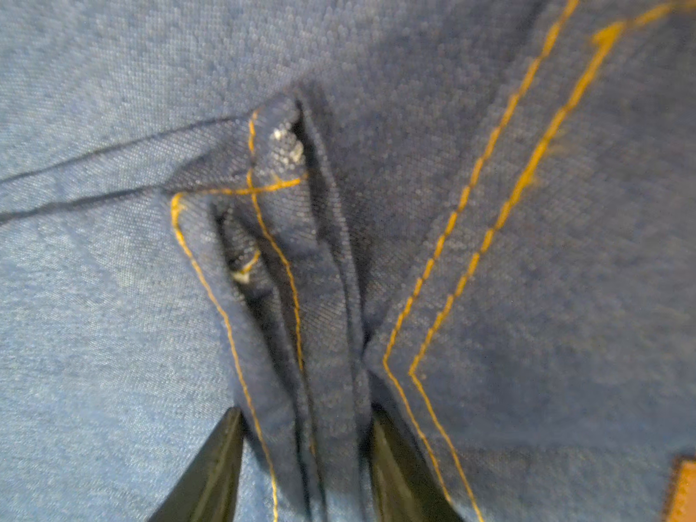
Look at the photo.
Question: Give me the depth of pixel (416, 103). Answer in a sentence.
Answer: The z-distance from the camera to pixel (416, 103) is 67 millimeters.

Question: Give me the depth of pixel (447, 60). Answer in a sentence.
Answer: The z-distance from the camera to pixel (447, 60) is 64 millimeters.

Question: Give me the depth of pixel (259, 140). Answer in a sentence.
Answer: The z-distance from the camera to pixel (259, 140) is 66 millimeters.

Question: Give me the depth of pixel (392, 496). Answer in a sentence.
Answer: The z-distance from the camera to pixel (392, 496) is 77 millimeters.

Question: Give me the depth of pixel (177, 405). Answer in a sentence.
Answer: The z-distance from the camera to pixel (177, 405) is 100 millimeters.

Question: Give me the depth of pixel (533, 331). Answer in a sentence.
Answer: The z-distance from the camera to pixel (533, 331) is 73 millimeters.

